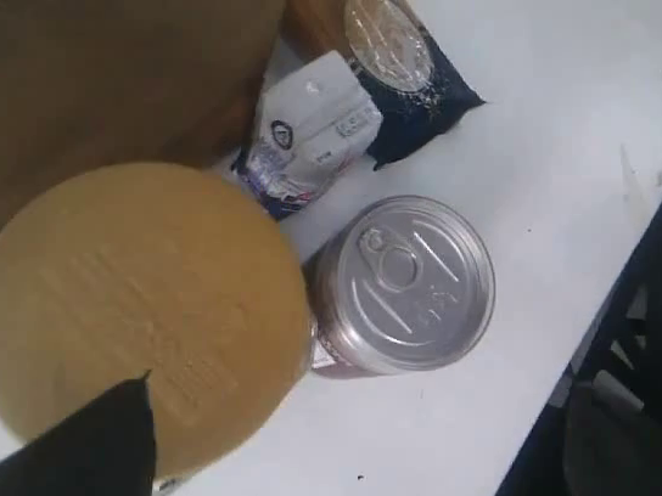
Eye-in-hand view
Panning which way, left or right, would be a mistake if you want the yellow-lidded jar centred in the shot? Right
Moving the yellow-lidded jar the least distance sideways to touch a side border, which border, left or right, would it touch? Left
